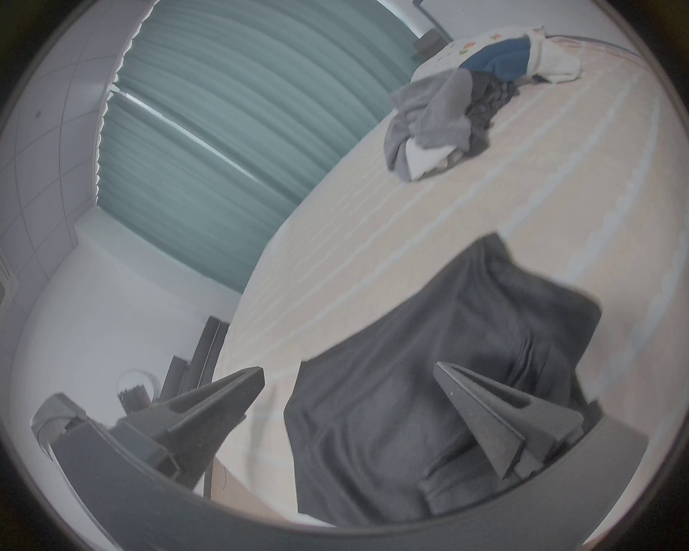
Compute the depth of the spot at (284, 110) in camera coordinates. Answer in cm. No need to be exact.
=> It's about 104 centimeters away.
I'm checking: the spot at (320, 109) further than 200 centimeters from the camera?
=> no
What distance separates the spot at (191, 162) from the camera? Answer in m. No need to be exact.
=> About 1.20 meters from the camera.
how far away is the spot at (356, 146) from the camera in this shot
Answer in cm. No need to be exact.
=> 101 centimeters, roughly.
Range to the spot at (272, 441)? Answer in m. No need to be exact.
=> Around 0.24 meters.
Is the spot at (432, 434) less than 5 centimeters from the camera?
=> no
